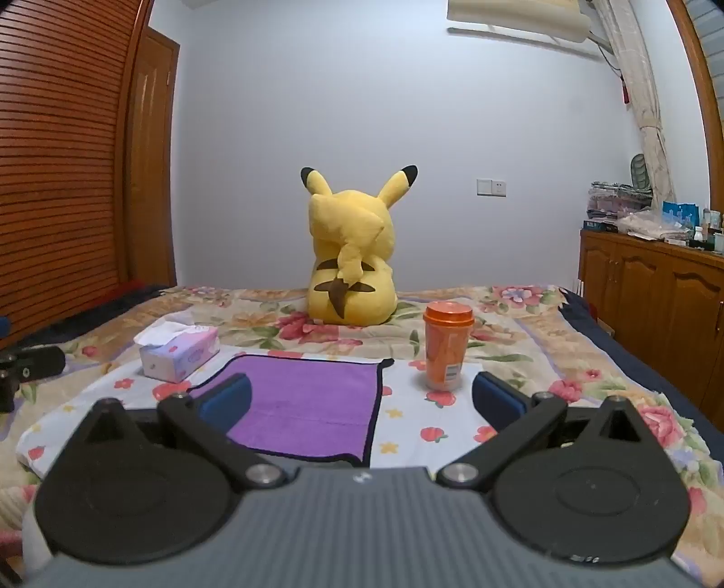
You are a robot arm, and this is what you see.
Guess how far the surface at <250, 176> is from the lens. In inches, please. Maybe 72.3 in.
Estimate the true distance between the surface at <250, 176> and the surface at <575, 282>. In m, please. Roughly 2.080 m in a straight line.
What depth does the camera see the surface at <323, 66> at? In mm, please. Somewhere near 1624 mm.
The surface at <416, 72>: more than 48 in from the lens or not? yes
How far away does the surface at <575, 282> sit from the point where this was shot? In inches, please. Somewhere near 69.7 in.
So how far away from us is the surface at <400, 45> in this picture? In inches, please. 61.0 in or so.
